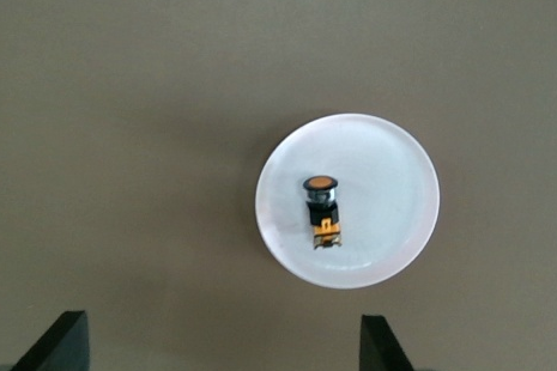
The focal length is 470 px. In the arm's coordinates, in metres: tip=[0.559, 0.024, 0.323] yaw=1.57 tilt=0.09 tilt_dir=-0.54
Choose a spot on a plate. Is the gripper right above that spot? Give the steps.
Plate: pixel (389, 176)
Where the gripper would land: (259, 154)
Error right in the picture ≈ 0.134 m
Error up in the picture ≈ -0.023 m
Picture right, in the arm's axes = (cos(yaw), sin(yaw)) = (cos(1.57), sin(1.57)) = (0.001, 1.000)
Picture up, in the arm's axes = (-sin(yaw), cos(yaw)) = (-1.000, 0.001)
Move = error right × picture right + error up × picture up = 0.134 × (0.001, 1.000) + (-0.023) × (-1.000, 0.001) = (0.023, 0.134) m
Target = tip + move = (0.559, 0.024) + (0.023, 0.134) = (0.582, 0.158) m
Length of the move = √(0.023² + 0.134²) = 0.136 m
Lined up (within 0.02 m)? 0.136 ≥ 0.02, so no
